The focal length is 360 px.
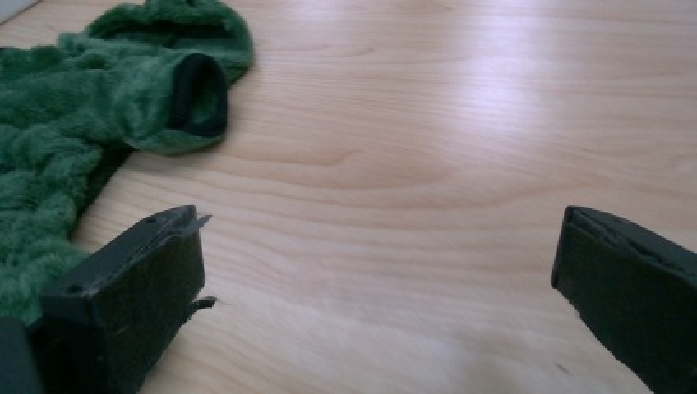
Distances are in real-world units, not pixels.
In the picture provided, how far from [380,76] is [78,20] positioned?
29.5 cm

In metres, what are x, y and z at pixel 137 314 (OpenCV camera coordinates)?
(-0.037, 0.021, 0.063)

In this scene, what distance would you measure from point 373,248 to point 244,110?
12.4 cm

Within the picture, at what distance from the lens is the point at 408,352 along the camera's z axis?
0.420 ft

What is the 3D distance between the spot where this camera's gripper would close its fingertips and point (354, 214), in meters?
0.053

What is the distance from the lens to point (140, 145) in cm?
19.1

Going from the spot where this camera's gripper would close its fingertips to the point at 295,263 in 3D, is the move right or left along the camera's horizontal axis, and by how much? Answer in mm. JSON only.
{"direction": "left", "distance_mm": 31}

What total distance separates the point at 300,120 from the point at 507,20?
0.556 feet

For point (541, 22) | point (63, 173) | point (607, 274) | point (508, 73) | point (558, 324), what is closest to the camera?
point (607, 274)

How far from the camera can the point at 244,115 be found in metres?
0.215

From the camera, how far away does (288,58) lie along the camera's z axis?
24.9 cm

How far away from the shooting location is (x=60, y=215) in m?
0.169

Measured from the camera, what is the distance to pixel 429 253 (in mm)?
150

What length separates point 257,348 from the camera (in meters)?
0.133

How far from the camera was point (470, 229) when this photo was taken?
155 millimetres

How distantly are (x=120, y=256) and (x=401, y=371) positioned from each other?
0.099 metres

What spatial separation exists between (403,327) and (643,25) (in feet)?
0.845

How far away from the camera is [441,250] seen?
0.494 ft

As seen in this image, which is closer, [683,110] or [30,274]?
[30,274]

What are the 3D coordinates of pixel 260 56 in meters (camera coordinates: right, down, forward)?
(-0.062, -0.100, 0.254)

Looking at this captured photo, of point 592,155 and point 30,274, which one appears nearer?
point 30,274

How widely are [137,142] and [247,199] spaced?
0.238 ft

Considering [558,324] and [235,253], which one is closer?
[558,324]

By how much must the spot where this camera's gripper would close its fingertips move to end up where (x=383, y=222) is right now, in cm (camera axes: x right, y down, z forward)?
(0.7, 0.5, 4.9)

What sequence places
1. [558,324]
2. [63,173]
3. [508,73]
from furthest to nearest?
[508,73] > [63,173] > [558,324]

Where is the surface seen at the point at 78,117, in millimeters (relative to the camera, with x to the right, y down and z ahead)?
(-152, -45, 200)

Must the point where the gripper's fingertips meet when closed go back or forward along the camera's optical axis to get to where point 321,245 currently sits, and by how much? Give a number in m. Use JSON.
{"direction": "forward", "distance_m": 0.045}
